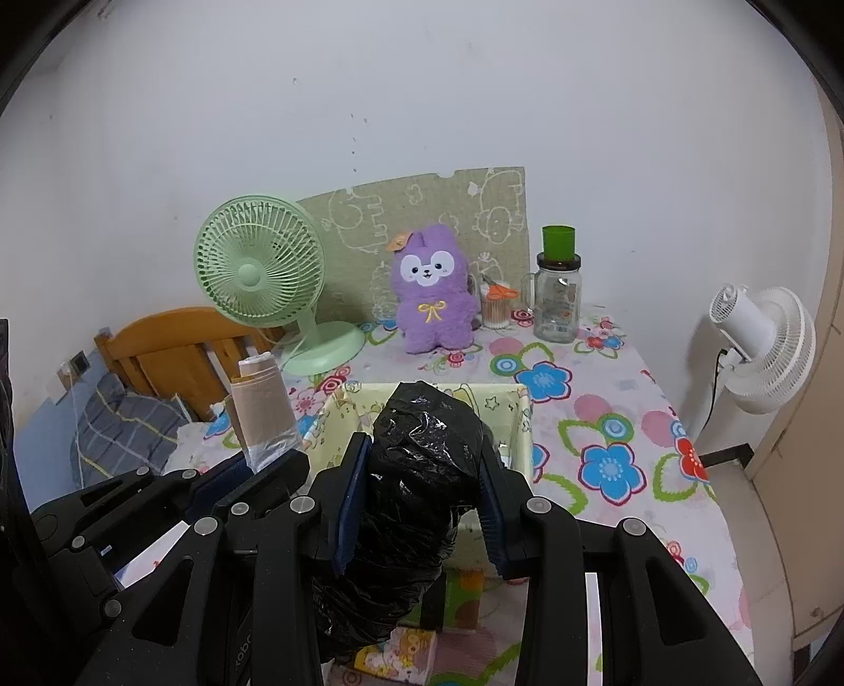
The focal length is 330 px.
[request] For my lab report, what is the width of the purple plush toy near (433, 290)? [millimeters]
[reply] About 125 millimeters.
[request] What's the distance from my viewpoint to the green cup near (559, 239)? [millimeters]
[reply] About 430 millimeters.
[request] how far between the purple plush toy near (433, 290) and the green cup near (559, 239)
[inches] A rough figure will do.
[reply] About 9 inches.
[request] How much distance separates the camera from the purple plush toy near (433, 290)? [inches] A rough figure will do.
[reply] About 20 inches.
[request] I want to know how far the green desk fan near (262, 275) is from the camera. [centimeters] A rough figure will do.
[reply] About 41 centimeters.
